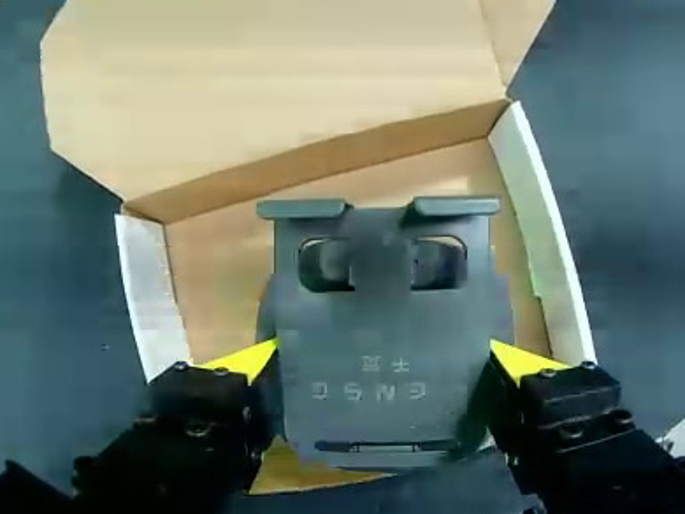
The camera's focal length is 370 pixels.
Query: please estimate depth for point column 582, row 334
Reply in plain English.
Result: The estimated depth of point column 582, row 334 from the camera is 132 mm.
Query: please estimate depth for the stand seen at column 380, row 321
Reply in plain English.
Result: The estimated depth of the stand seen at column 380, row 321 from the camera is 95 mm.
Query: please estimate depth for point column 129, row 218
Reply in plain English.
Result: The estimated depth of point column 129, row 218 from the camera is 161 mm.
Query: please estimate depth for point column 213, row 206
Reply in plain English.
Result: The estimated depth of point column 213, row 206 from the camera is 184 mm.
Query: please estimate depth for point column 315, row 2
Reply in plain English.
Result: The estimated depth of point column 315, row 2 from the camera is 126 mm.
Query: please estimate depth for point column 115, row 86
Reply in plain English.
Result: The estimated depth of point column 115, row 86 from the camera is 135 mm.
